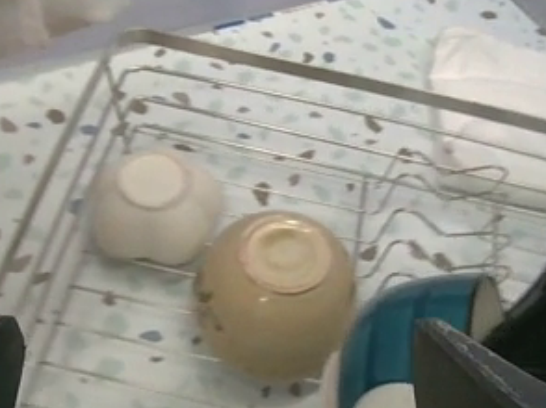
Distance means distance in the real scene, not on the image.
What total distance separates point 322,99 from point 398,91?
0.149 m

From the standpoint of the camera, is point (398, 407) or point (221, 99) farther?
point (221, 99)

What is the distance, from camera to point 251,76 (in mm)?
682

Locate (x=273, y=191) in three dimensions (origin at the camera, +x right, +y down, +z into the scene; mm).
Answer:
(0, -9, 577)

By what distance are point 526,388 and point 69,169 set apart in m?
0.523

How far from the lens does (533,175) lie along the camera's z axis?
63.9 cm

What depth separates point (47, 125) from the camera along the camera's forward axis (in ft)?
2.001

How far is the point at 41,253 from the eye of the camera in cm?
52.4

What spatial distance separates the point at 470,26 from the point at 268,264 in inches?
17.81

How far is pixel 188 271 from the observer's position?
0.542 m

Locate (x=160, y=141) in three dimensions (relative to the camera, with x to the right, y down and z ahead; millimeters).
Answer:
(-96, -53, 618)

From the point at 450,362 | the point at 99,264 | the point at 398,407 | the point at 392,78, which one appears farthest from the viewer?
the point at 392,78

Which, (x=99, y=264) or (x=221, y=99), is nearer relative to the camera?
(x=99, y=264)

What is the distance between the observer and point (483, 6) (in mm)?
804

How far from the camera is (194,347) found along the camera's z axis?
0.506 metres

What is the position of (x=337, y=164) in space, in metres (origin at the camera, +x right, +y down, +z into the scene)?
(0.055, -0.034, 0.632)

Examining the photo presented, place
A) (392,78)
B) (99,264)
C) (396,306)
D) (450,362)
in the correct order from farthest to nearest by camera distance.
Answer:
(392,78) > (99,264) > (396,306) > (450,362)

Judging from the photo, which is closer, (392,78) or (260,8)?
(392,78)

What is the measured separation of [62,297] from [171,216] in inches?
3.98

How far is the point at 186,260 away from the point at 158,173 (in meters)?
0.065

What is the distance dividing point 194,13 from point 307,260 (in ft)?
1.207

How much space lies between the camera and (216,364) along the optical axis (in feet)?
1.641

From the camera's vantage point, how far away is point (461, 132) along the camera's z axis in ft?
2.139
